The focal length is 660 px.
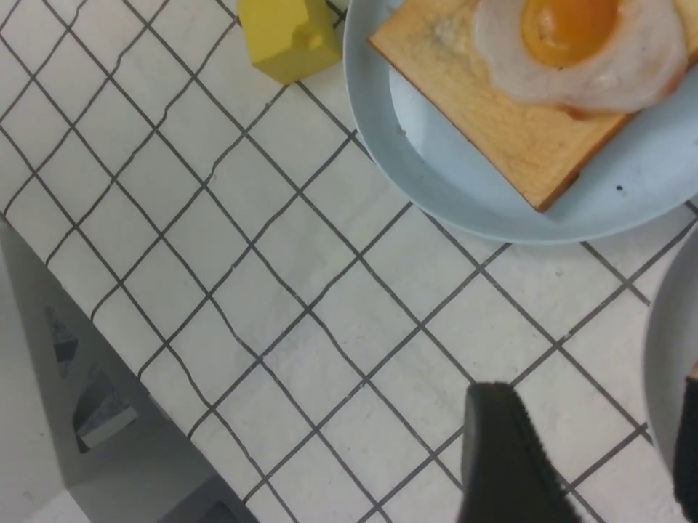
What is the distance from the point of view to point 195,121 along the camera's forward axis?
0.380 meters

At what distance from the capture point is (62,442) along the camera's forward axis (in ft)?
1.633

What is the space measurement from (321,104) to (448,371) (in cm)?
15.3

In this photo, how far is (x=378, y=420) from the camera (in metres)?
0.329

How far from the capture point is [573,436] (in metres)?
0.294

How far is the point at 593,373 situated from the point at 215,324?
197mm

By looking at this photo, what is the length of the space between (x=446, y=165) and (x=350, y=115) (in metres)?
0.059

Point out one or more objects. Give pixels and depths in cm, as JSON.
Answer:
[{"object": "yellow block", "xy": [288, 33], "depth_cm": 32.1}, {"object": "empty plate", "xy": [451, 181], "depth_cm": 32.0}, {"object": "fried egg", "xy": [574, 51], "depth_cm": 28.1}]

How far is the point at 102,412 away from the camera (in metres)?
0.577

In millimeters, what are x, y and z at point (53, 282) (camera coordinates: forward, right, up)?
(469, -212, -15)

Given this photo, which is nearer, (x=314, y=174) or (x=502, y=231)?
(x=502, y=231)

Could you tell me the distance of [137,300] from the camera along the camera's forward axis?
38.9 cm

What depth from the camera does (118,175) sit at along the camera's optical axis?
0.401 metres

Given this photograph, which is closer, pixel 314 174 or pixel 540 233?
pixel 540 233

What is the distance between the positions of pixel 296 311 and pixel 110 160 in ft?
0.513

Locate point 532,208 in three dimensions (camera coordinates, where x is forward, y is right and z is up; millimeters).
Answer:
(301, 83, 24)

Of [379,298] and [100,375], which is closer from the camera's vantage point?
[379,298]

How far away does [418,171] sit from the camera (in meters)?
0.323
